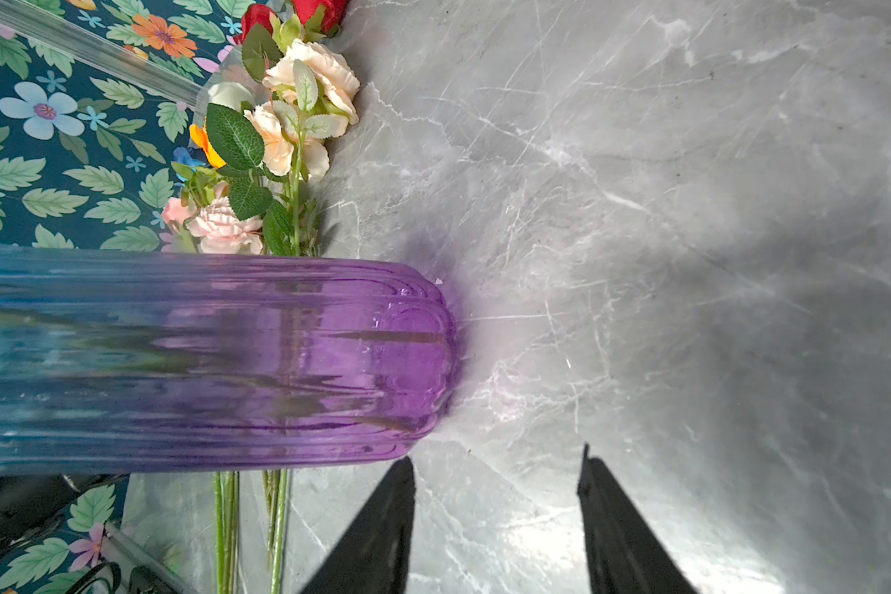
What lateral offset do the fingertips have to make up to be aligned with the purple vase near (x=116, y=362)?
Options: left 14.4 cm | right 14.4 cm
left 14.4 cm
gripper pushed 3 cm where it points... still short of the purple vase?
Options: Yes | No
Yes
